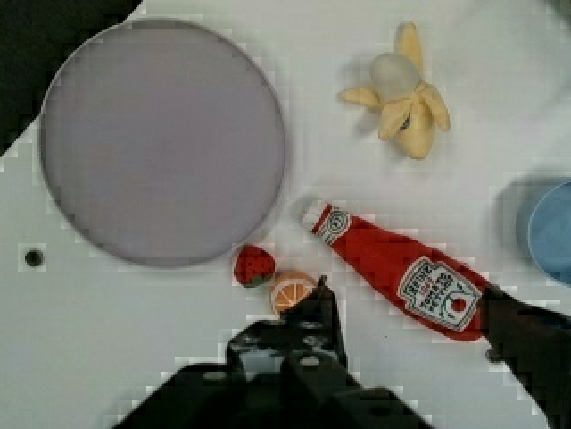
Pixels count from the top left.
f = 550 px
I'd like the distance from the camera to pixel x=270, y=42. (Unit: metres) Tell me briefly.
Somewhere near 0.573 m.
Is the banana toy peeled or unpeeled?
Peeled
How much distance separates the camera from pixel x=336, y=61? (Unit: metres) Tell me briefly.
0.574 m from the camera.
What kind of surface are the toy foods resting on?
They are resting on a plain white surface.
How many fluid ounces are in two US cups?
16 fluid ounces
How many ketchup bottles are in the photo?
One ketchup bottle
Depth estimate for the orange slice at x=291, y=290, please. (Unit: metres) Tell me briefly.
Around 0.538 m.
